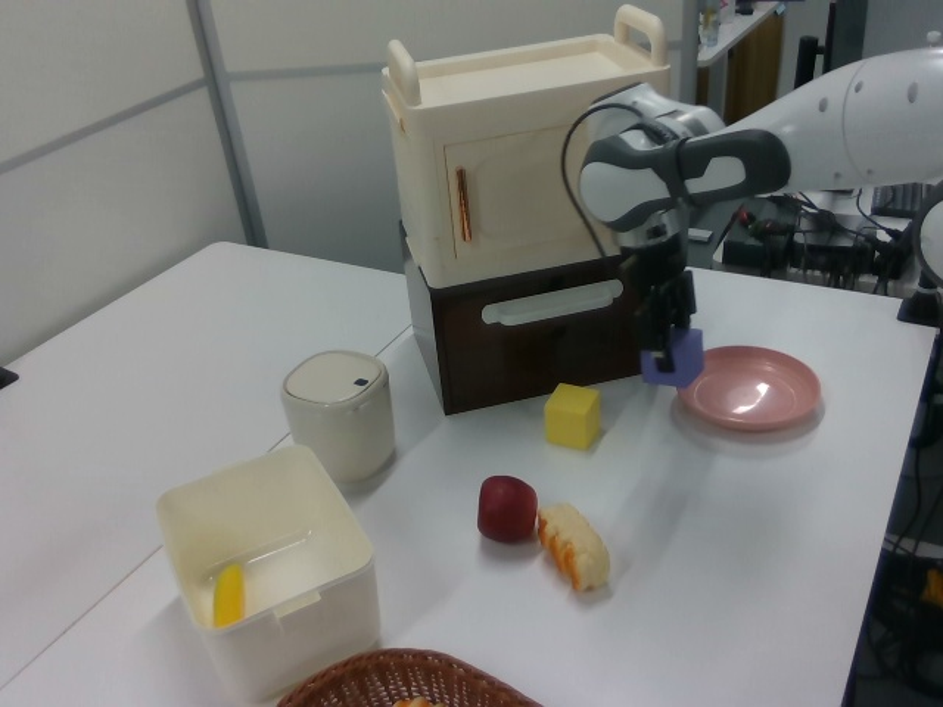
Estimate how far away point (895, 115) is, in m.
0.707
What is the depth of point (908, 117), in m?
0.699
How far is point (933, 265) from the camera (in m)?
0.662
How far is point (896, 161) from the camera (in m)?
0.726
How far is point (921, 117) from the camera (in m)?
0.692
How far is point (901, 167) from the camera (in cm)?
72.9
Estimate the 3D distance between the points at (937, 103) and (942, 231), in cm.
11.1
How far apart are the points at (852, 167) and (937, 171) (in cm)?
6.7
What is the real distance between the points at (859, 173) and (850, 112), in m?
0.053
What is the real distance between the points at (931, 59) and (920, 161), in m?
0.077
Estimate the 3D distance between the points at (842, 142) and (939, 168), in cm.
7.8
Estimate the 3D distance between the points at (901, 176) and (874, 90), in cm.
7.4
